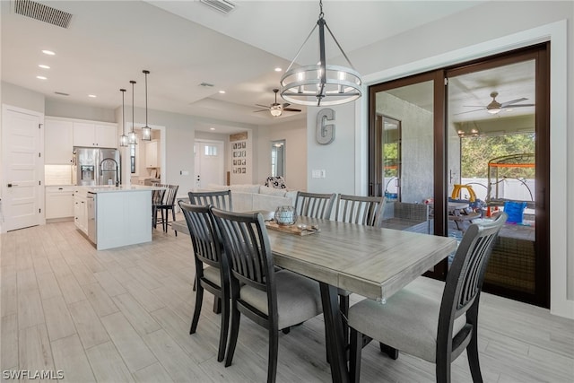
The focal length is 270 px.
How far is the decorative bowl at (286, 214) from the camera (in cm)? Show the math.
Edges: (274, 215), (295, 215)
Physical size ≈ 16.7 cm
Size in the image = 295 - 274 = 21 px
Distance from the camera = focal length · physical size / size in the image = 270 · 16.7 / 21 = 214.7 cm
